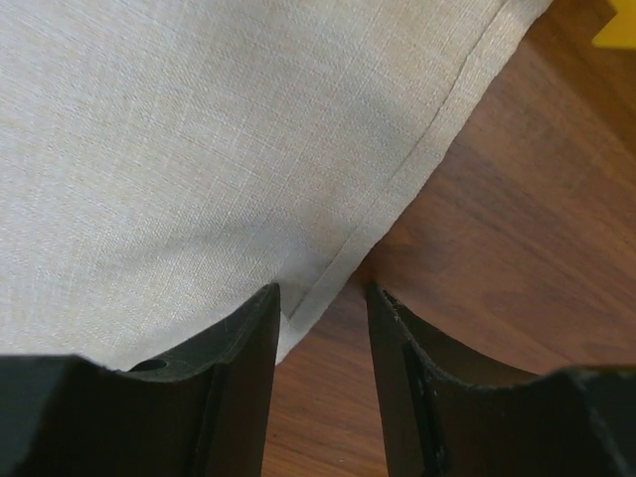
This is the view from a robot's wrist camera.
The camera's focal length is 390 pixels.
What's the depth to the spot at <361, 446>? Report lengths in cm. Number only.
20.1
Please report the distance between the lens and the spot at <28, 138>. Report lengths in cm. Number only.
12.3
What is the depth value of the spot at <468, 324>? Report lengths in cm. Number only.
16.0
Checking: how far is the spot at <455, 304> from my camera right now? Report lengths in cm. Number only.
15.5
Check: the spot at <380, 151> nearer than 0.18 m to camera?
yep
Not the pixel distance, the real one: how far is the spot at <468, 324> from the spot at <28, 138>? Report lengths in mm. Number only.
171
